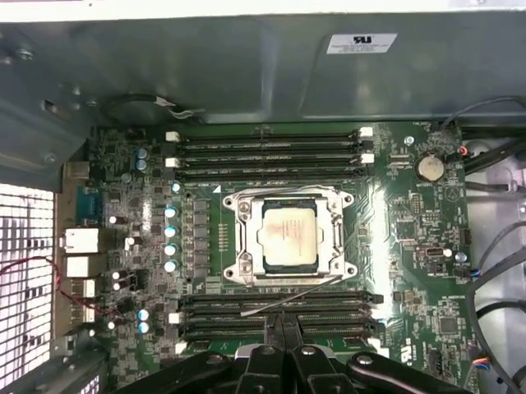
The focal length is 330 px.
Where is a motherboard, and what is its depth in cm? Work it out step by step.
Pixel: (233, 217)
Edge pixels: (109, 256), (469, 252)
Size in pixels = √((469 − 109)² + (256 − 252)²) = 360 px
True size ≈ 28.3 cm
Distance = focal length × true size ÷ size in pixels = 330 × 28.3 ÷ 360 = 25.9 cm
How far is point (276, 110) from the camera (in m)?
0.241
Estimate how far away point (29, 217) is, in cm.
19.8
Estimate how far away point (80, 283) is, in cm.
23.7
